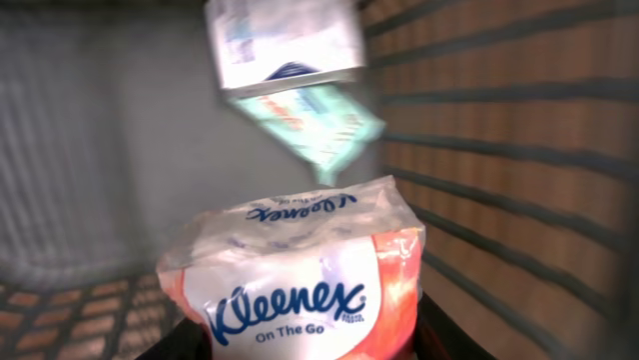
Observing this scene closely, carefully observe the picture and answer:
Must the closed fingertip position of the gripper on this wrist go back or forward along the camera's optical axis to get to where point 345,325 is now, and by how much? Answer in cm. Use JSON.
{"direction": "back", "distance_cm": 3.3}

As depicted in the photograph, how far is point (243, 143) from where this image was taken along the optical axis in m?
0.287

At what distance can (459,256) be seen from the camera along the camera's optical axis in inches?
9.42

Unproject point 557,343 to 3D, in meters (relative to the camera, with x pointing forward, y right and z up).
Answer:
(0.172, 0.127, -0.087)

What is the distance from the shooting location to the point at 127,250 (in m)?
0.282

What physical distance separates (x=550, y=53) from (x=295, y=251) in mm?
177

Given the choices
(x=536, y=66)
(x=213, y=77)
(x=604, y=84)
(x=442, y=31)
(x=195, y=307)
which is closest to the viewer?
(x=195, y=307)

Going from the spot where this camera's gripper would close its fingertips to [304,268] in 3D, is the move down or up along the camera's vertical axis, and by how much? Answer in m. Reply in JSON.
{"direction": "up", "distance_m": 0.017}

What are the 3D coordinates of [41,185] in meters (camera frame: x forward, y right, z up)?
(0.255, -0.223, -0.004)

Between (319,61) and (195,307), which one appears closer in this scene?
(195,307)

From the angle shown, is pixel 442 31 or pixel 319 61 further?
pixel 319 61

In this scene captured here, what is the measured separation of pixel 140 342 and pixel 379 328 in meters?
0.220

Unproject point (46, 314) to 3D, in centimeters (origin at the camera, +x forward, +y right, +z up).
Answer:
(24.3, -20.8, -10.1)

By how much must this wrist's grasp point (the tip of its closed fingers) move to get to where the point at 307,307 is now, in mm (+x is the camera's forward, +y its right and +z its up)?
(-33, -2, 10)

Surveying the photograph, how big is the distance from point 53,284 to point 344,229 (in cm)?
31.8

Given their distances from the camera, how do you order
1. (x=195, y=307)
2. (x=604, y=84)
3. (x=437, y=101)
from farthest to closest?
(x=437, y=101)
(x=604, y=84)
(x=195, y=307)

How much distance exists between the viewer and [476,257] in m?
0.228

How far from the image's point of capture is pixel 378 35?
0.917 feet

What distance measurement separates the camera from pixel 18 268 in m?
0.263

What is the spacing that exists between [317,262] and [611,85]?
0.163m

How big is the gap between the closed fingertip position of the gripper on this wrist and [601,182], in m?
0.151

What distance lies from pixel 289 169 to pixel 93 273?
0.193 m

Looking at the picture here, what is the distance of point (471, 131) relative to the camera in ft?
0.728

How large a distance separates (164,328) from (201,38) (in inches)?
8.73

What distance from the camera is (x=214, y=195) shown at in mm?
291

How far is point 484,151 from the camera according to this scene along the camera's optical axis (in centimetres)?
21.5
